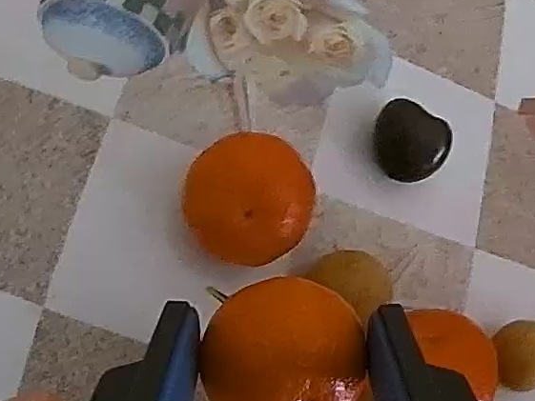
Work out which of the dark fruit at (411,140) and the orange at (247,196) is closer to the camera.

orange

The dark fruit at (411,140) — how wide is it in reality, in cm? Number only.

2.6

I need the width of the orange at (247,196). In cm, please. Number only.

3.5

